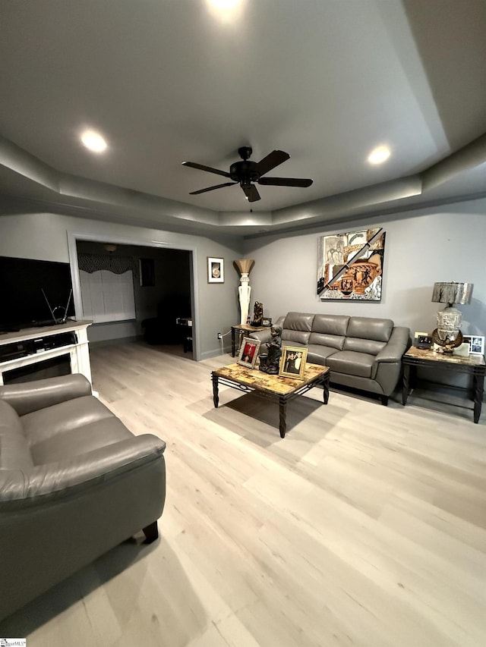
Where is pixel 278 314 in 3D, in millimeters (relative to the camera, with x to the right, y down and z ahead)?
(703, -182, 4969)

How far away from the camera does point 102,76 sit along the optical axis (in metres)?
1.45

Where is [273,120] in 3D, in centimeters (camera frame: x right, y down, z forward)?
(23, -154, 190)

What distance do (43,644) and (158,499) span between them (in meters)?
0.58

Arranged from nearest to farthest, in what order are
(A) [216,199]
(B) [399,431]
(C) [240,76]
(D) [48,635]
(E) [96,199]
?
(D) [48,635] → (C) [240,76] → (B) [399,431] → (E) [96,199] → (A) [216,199]

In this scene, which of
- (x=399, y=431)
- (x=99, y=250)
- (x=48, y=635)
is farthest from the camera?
(x=99, y=250)

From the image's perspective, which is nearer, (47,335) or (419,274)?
(47,335)

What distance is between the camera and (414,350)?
2.93 m

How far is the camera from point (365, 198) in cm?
333

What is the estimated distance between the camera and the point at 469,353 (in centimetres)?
275

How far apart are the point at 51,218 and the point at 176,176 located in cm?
163

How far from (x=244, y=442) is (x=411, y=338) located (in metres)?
2.76

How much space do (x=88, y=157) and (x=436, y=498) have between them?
155 inches

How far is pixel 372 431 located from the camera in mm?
2389

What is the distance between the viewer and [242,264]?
4.95 m

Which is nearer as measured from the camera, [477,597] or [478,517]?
[477,597]

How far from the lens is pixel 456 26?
3.92ft

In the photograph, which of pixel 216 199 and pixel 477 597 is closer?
pixel 477 597

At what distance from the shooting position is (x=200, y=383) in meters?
3.62

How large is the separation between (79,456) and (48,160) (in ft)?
9.16

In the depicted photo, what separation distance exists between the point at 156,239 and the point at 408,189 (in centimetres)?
355

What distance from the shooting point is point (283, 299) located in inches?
191

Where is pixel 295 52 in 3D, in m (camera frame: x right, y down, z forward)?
(0.28, -1.45, 1.33)
